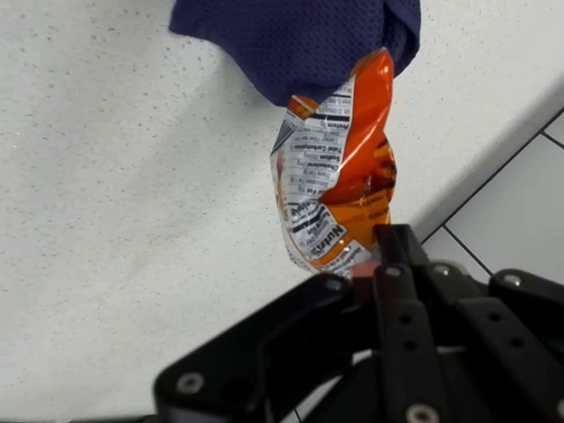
Operator: Tell me the distance between the camera and pixel <19, 381>.
1. 906 millimeters
2. 497 millimeters
3. 273 millimeters
4. 1649 millimeters
Robot: 2.
Operator: Farther one, pixel <263, 367> or pixel <105, 274>?
1. pixel <263, 367>
2. pixel <105, 274>
Robot: 2.
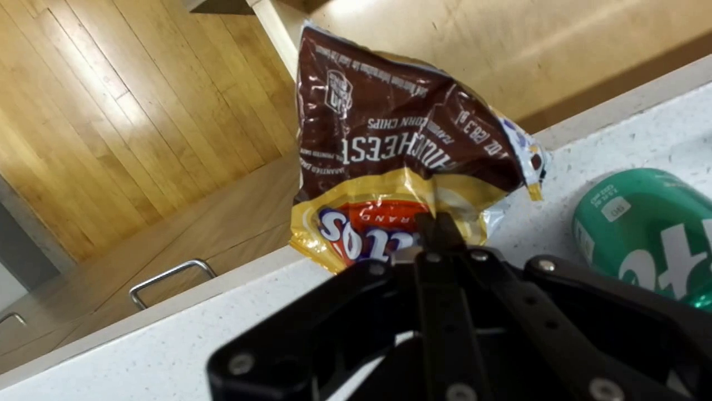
Operator: Tell me the distance between the camera and pixel <584, 275>.
1. 116 millimeters
2. 327 millimeters
3. 69 millimeters
4. 195 millimeters
Robot: 1.
Operator: Farther one, pixel <433, 97> or pixel <576, 183>?
1. pixel <576, 183>
2. pixel <433, 97>
Robot: 1.
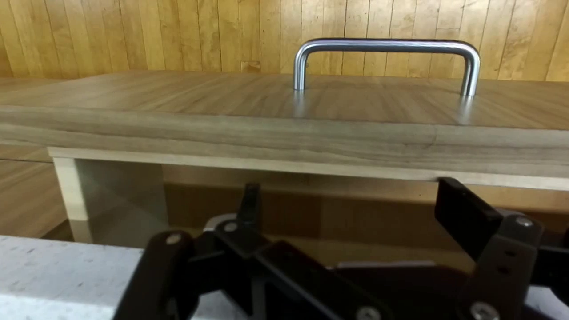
Operator: Tell me the distance between the camera and pixel <148, 139>.
1. 156 millimeters
2. 73 millimeters
3. 335 millimeters
4. 719 millimeters
Robot: 1.
Operator: Farther one, pixel <123, 28> or pixel <112, 239>?
1. pixel <123, 28>
2. pixel <112, 239>
Robot: 1.
